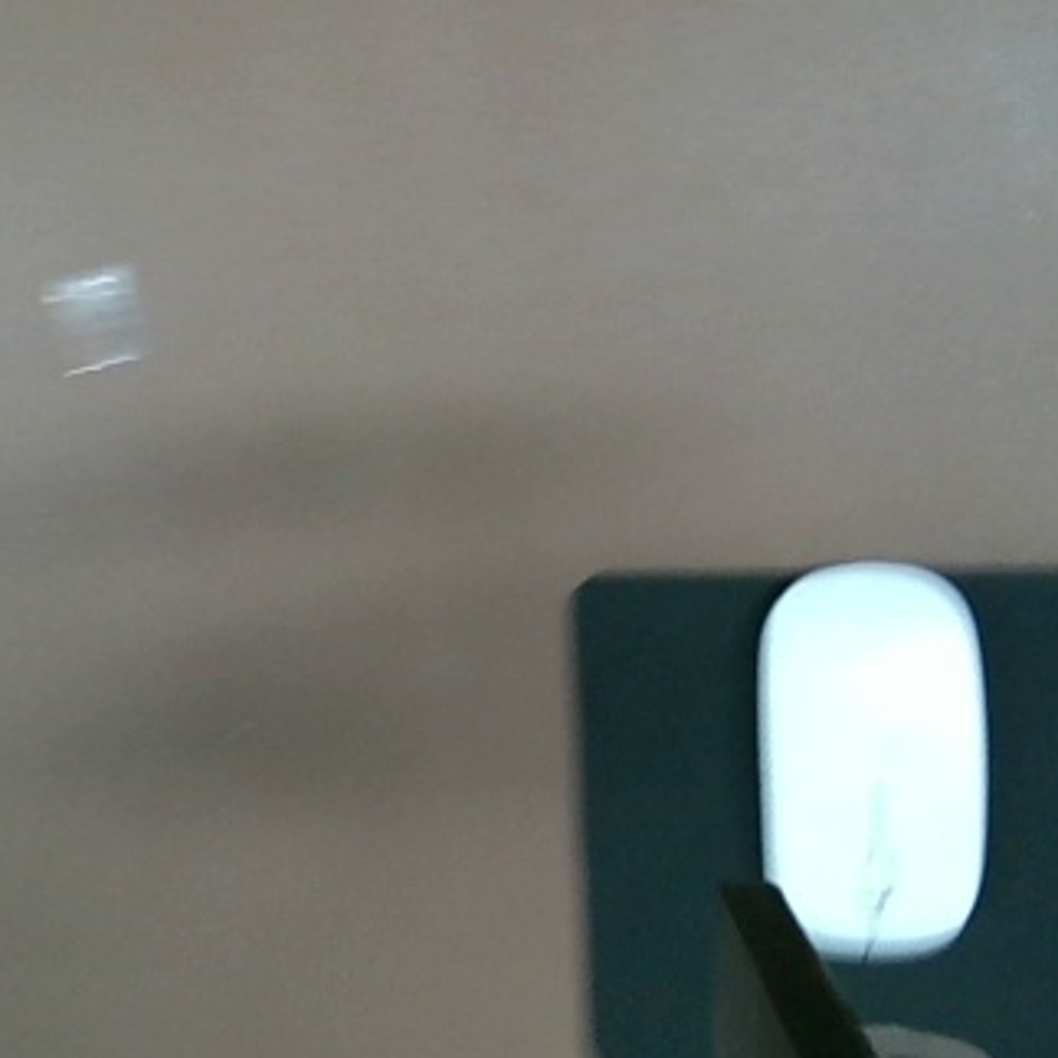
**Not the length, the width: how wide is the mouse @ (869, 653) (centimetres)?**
6.0

